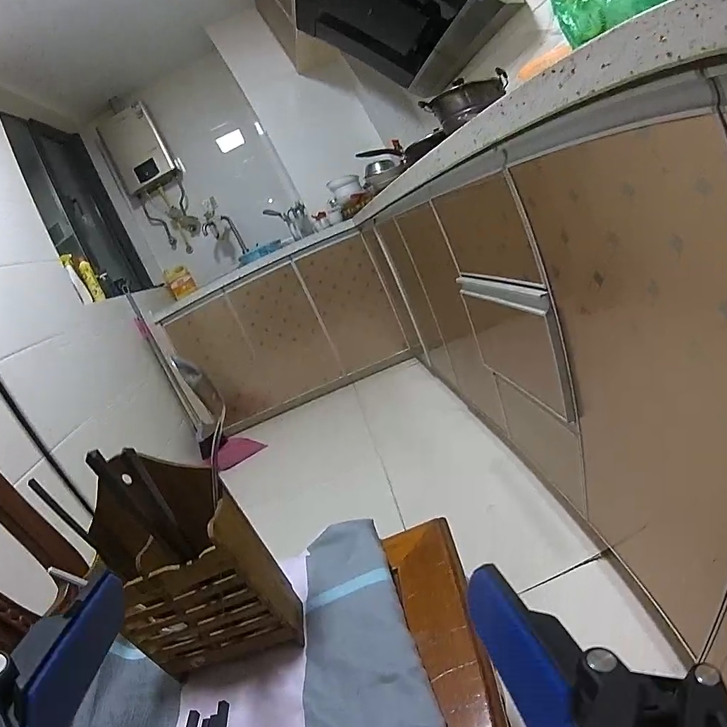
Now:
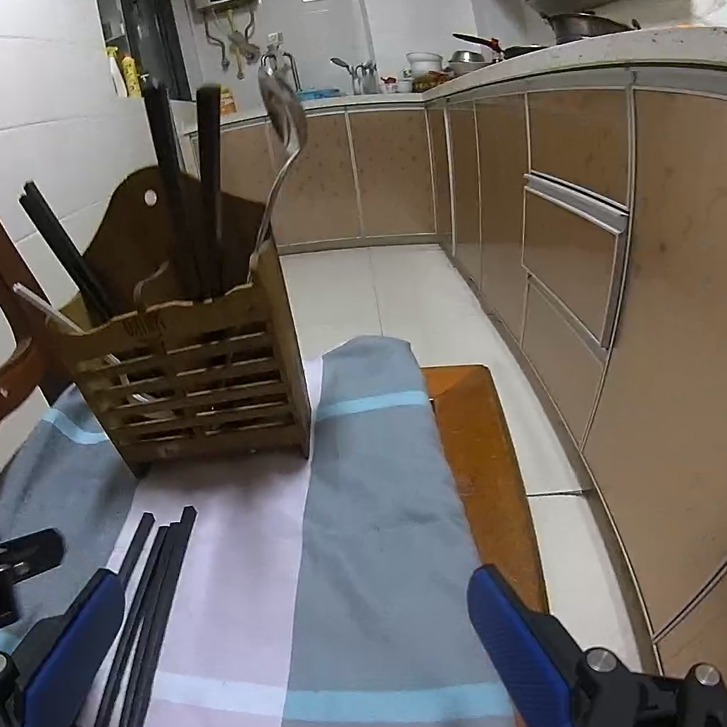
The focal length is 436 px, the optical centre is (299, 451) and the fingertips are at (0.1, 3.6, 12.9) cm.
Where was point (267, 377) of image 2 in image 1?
[250, 602]
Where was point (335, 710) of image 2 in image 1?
out of view
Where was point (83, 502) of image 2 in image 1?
[142, 707]
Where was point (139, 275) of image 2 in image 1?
[138, 544]
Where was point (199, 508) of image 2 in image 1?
[230, 700]
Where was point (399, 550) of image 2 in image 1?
[375, 707]
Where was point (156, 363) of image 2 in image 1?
[169, 606]
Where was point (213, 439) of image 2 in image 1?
[228, 648]
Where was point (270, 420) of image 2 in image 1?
[264, 628]
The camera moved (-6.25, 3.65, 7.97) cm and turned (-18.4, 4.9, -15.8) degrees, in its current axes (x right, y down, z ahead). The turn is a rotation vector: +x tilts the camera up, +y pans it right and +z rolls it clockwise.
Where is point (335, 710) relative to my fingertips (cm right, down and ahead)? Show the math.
Match in image 1: out of view, so can't triangulate
Depth ~ 16.2 cm
Right of the camera ~ 1.6 cm
Down from the camera ~ 11.1 cm
Offset = (right, down, depth) - fingertips = (1.6, 11.1, 16.2) - (0.1, 3.6, 12.9) = (1.5, 7.5, 3.3) cm
Between the fingers? no
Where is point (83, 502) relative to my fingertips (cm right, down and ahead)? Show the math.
Match in image 1: (142, 707)
Lens distortion: too large to triangulate
Depth ~ 31.1 cm
Right of the camera ~ -17.0 cm
Down from the camera ~ 4.0 cm
Offset = (right, down, depth) - fingertips = (-17.0, 4.0, 31.1) - (0.1, 3.6, 12.9) = (-17.1, 0.4, 18.2) cm
Between the fingers? no
